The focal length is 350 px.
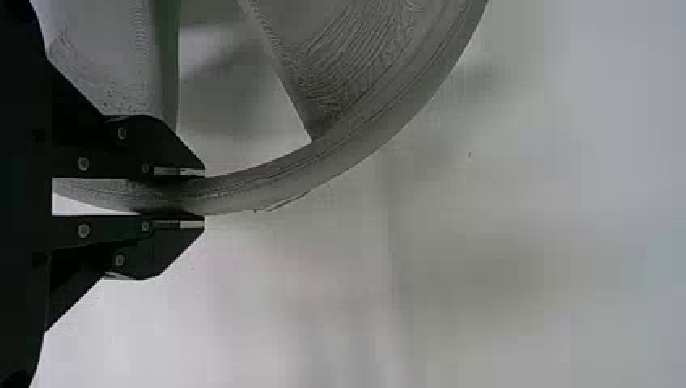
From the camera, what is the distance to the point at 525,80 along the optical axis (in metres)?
0.238

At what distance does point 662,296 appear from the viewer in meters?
0.230

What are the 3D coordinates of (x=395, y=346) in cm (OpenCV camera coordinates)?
(3.4, 9.9, 23.0)

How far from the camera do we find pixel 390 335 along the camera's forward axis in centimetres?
23.0

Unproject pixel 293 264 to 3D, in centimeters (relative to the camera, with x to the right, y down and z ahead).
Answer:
(-3.4, 4.5, 23.2)

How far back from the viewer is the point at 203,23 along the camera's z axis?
234mm

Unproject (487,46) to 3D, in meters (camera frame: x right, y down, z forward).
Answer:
(0.099, -0.105, 0.240)

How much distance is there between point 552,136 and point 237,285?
0.770 ft

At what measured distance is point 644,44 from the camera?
0.237 m

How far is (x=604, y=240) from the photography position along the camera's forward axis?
23.2 centimetres

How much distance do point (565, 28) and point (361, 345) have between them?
0.845 ft

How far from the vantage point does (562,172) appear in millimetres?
234

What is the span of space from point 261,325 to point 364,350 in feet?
0.230

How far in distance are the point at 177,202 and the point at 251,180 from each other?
0.031 metres

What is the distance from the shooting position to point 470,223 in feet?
0.765

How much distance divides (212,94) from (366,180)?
11.8 cm

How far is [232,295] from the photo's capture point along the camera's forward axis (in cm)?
23.1

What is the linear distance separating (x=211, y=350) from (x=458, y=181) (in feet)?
0.654
